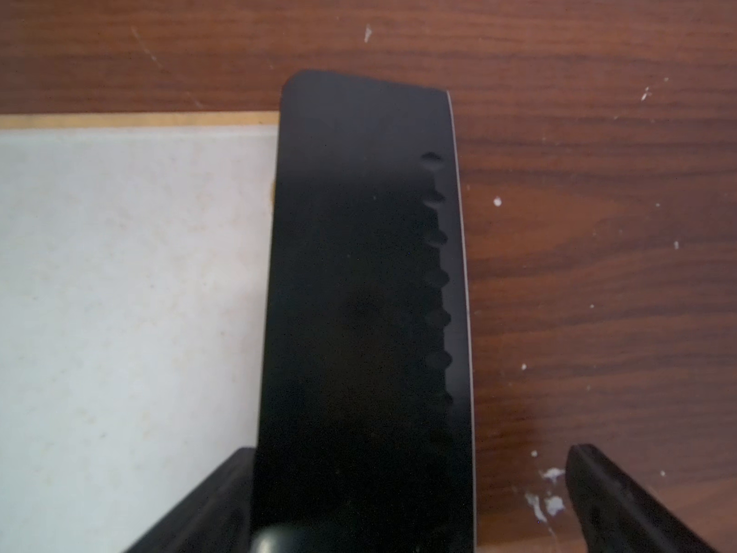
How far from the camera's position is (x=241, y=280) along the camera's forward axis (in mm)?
110

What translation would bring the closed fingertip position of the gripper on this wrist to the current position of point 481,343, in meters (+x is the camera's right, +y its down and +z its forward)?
(0.029, -0.028, 0.013)

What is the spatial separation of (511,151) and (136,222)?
135 mm

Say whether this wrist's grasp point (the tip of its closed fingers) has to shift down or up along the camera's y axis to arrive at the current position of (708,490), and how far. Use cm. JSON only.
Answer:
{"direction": "down", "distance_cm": 2.2}

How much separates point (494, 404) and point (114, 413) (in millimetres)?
124

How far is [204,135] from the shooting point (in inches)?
4.55

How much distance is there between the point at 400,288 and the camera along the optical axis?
0.316 ft

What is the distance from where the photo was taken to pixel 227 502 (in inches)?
3.29

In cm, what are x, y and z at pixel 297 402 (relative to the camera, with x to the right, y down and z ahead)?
(-1.9, 3.3, 8.9)

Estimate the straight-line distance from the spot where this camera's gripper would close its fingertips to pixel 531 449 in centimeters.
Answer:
4.7

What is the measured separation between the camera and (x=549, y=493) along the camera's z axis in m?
0.102

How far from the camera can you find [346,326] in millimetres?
93

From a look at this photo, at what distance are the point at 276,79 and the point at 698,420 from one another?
7.73 inches

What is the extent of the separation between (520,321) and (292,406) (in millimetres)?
80

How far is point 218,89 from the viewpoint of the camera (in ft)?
0.391

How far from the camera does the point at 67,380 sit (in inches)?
4.27

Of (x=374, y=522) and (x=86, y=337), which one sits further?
(x=86, y=337)

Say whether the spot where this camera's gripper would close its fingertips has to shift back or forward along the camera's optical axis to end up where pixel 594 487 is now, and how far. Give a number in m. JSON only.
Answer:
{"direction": "back", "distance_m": 0.025}

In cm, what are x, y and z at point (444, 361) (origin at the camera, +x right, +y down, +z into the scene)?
(2.4, 2.5, 9.5)

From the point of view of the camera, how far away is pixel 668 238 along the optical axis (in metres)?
0.109

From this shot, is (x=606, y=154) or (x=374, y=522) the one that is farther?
(x=606, y=154)

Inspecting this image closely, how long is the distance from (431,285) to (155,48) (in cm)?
12.7

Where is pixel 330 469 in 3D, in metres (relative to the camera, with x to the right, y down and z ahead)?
(-0.010, 0.049, 0.087)

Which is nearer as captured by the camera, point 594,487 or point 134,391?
point 594,487

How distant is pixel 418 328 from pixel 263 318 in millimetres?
52
